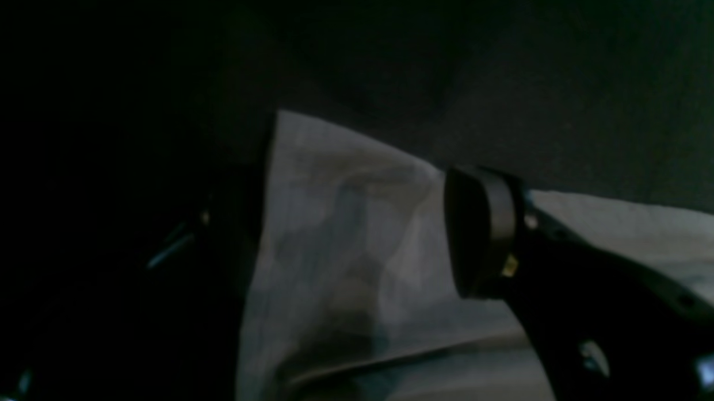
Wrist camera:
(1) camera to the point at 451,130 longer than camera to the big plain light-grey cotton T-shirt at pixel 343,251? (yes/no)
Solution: Yes.
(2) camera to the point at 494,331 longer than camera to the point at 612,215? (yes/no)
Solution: No.
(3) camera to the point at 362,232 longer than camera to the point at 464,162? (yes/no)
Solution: No.
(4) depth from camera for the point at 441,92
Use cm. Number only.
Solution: 13.4
